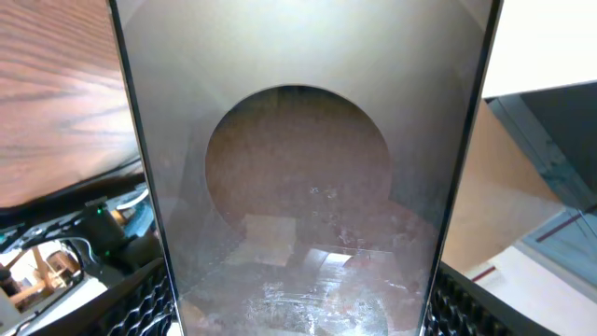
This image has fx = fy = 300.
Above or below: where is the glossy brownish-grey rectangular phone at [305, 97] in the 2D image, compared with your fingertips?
above
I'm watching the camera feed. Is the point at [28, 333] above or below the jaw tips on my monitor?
below
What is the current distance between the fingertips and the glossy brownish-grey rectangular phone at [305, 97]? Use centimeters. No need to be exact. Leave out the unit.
6
